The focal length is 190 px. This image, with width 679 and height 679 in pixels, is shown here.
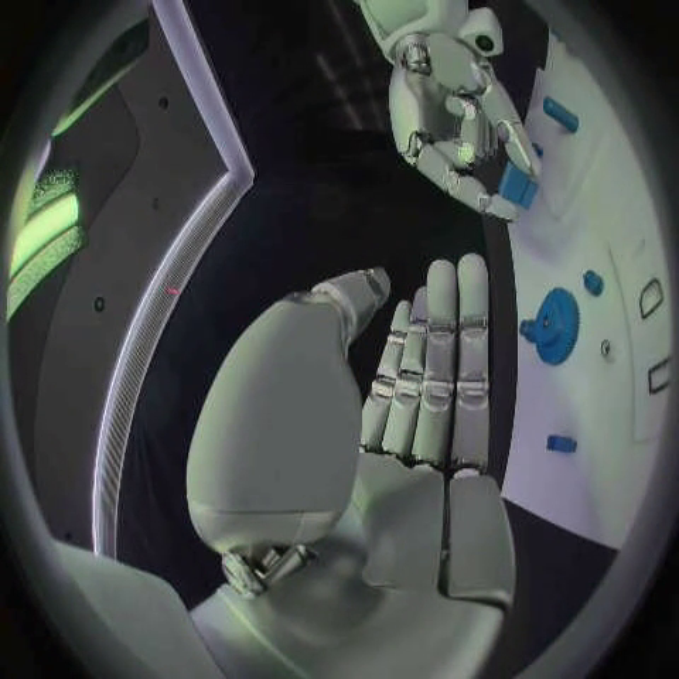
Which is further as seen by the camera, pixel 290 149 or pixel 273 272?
pixel 290 149

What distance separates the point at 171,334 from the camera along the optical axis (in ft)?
2.46

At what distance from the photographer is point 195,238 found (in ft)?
2.84

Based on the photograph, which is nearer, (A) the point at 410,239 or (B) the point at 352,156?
(A) the point at 410,239

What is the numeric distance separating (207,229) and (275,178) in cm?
54.8

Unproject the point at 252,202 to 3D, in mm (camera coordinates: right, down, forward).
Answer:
(-598, -720, 1050)

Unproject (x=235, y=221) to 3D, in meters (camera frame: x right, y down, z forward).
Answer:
(-0.677, -0.595, 0.998)

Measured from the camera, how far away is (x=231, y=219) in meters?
1.01

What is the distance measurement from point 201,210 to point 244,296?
644 millimetres

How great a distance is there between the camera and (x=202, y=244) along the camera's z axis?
90.9cm

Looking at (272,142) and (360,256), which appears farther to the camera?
(272,142)

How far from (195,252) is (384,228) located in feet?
3.46

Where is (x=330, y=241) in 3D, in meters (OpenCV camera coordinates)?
(-0.061, -0.362, 0.831)

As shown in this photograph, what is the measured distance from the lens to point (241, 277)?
0.82 m

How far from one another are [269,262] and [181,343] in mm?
541

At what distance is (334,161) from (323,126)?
0.22 metres

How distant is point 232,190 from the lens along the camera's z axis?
1.03 meters

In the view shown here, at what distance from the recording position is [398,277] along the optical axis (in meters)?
0.71

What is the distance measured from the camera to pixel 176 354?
71.2 centimetres

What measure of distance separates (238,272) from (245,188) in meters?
0.70

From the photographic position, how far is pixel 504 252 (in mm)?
258
